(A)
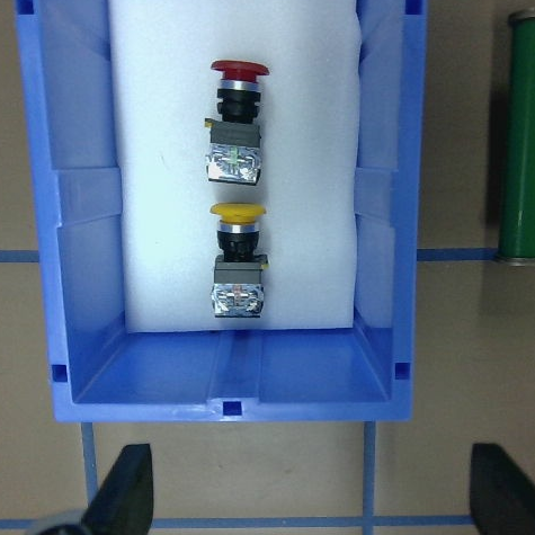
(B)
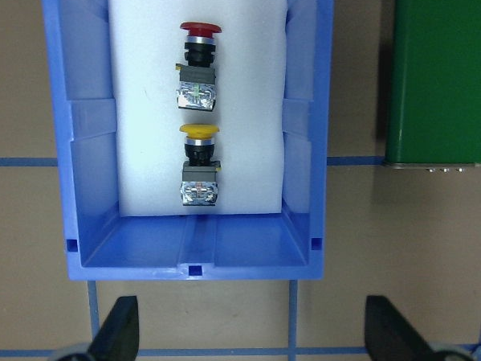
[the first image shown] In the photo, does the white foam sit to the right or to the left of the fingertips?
left
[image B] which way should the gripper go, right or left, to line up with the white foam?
left
